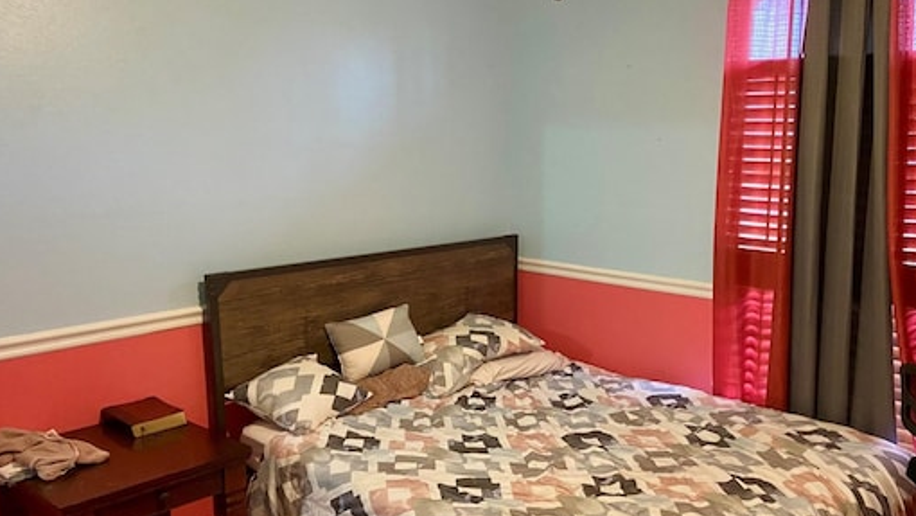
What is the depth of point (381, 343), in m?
3.29
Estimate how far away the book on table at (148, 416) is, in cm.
274.4
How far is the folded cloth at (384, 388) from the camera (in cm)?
320.2
